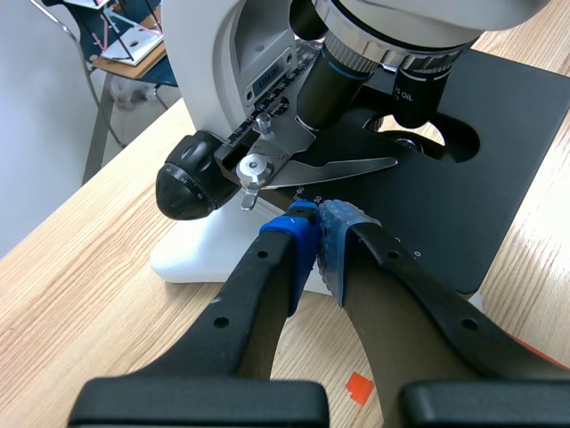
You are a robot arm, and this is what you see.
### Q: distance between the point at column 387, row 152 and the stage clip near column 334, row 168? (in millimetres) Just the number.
27

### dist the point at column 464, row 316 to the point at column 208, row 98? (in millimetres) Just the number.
184

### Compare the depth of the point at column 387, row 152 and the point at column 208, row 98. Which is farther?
point at column 208, row 98

